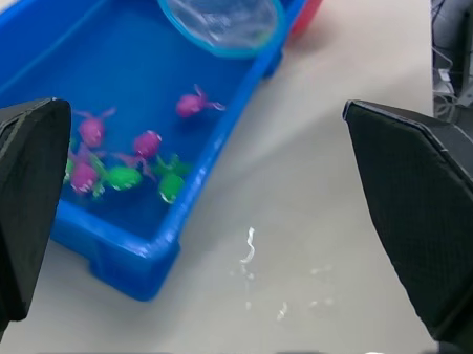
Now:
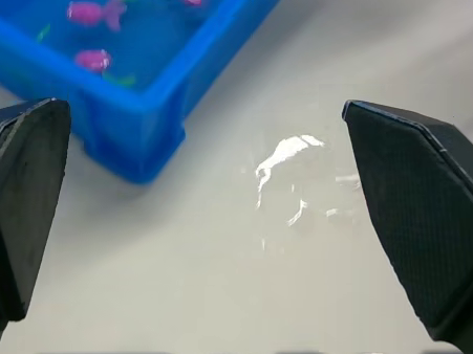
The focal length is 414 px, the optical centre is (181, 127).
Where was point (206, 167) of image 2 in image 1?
[199, 272]
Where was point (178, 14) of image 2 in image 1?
[161, 130]
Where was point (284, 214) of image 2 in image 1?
[273, 310]
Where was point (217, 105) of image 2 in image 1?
[202, 211]
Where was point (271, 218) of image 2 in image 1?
[261, 316]
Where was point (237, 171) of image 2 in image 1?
[227, 273]
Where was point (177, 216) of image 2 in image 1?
[179, 324]
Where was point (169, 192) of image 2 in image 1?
[169, 301]
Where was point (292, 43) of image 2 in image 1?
[260, 144]
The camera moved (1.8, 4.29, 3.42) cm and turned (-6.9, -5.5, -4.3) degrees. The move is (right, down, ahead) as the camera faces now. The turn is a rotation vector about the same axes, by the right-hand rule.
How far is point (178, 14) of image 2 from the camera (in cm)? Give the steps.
Match in image 1: (161, 130)
Lens distortion: small
Corrected for the turn = (161, 130) rotated by (6.9, 5.5, 4.3) degrees = (202, 80)
Shift in y = 80 - 14 = 66 px
Pixels from centre = 80 - 127 = -47 px
Depth = (focal length * move down - pixels from centre * move ahead) / shift = (414 * 4.29 - (-47) * 3.42) / 66 = (1776.06 - (-160.74)) / 66 = 1936.8 / 66 = 29.3 cm
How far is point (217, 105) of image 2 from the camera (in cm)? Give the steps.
Match in image 1: (202, 211)
Lens distortion: small
Corrected for the turn = (202, 211) rotated by (6.9, 5.5, 4.3) degrees = (237, 163)
Shift in y = 163 - 105 = 58 px
Pixels from centre = 163 - 127 = 36 px
Depth = (focal length * move down - pixels from centre * move ahead) / shift = (414 * 4.29 - 36 * 3.42) / 58 = (1776.06 - 123.12) / 58 = 1652.94 / 58 = 28.5 cm
